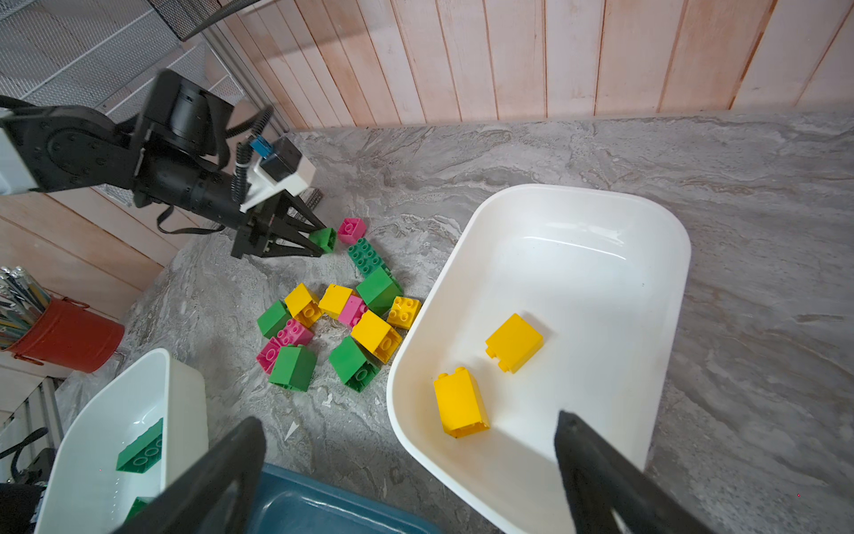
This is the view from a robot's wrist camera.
To line up with the bright green square brick at <323, 238>, the gripper must shift left.
Moving straight along its axis, the tool tip reaches the level of the bright green square brick at <323, 238> after 323 millimeters.
